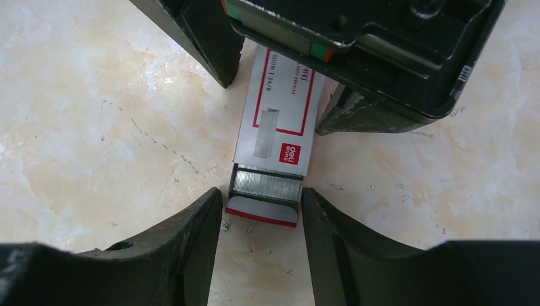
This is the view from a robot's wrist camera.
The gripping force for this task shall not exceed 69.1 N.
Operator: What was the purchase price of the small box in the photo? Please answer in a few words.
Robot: The photo cannot show that.
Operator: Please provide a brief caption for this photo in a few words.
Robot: Black grippers around a small open box
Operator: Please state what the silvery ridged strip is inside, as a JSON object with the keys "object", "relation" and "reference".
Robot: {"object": "silvery ridged strip", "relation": "in", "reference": "red-and-white box"}
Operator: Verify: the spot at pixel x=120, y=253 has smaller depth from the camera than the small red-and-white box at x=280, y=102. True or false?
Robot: true
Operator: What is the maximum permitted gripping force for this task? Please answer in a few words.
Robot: 69.1 N
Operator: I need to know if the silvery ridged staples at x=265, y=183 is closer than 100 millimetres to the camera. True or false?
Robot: false
